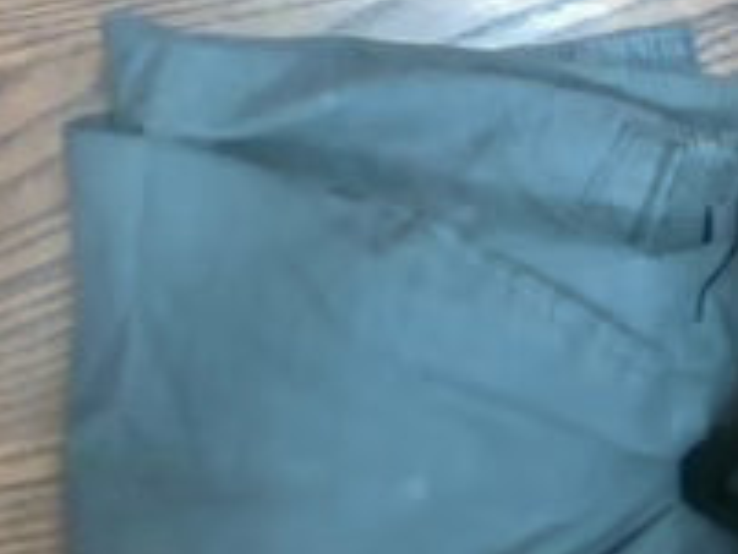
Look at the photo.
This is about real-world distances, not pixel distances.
Input: How far would I have to move to get from point (343, 313) to point (670, 126) in a straight line? Tell me briefly.
Output: Straight-line distance, point (343, 313) to point (670, 126): 12.0 cm.
Input: Give me the depth of point (670, 126). Tell me briefly.
Output: Point (670, 126) appears at a camera distance of 38.3 cm.
Input: How far off is point (97, 67) from whoever took this picture? Tell me briefly.
Output: The z-distance from the camera to point (97, 67) is 39.9 cm.
Input: What's the camera depth reading for point (343, 313)? Answer in a sentence.
Output: Relative to the camera, point (343, 313) sits at a depth of 38.2 cm.
